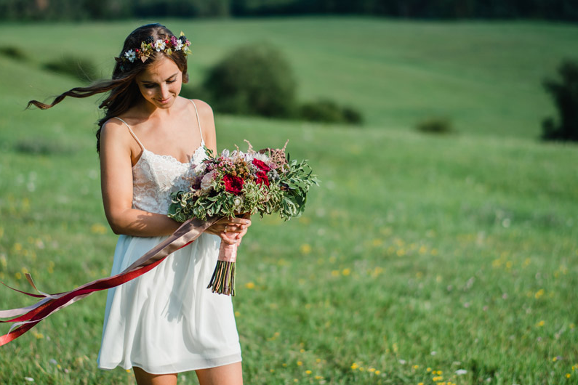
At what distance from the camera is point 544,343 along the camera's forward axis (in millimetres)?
5270

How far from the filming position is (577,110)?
3853cm

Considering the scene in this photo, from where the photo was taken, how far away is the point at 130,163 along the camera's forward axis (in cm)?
306

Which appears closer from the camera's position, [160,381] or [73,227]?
[160,381]

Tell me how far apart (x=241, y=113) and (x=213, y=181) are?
4641 cm

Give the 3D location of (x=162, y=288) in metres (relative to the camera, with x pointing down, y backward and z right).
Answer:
(0.51, -3.06, -0.67)

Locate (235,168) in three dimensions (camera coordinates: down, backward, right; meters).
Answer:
(-0.12, -2.90, -0.27)

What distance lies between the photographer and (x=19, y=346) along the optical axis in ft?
16.0

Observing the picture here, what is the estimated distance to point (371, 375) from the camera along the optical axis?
4.64 meters

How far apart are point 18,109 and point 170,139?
1965cm

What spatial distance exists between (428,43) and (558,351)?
76.2 m

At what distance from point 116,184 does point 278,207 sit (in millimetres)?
854

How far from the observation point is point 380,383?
15.0 feet

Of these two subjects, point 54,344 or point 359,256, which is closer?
point 54,344

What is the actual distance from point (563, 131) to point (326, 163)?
29038 mm

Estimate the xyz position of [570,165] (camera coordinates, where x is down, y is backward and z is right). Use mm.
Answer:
(-765, -16357, 7804)

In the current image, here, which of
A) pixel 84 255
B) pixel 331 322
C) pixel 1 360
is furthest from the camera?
pixel 84 255

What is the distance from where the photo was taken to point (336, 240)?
8777 millimetres

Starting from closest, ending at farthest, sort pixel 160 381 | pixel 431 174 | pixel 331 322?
pixel 160 381, pixel 331 322, pixel 431 174

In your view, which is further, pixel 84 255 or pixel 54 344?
pixel 84 255

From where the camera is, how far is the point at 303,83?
192 feet

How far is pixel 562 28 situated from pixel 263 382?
8741 cm

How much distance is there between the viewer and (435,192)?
12893 millimetres
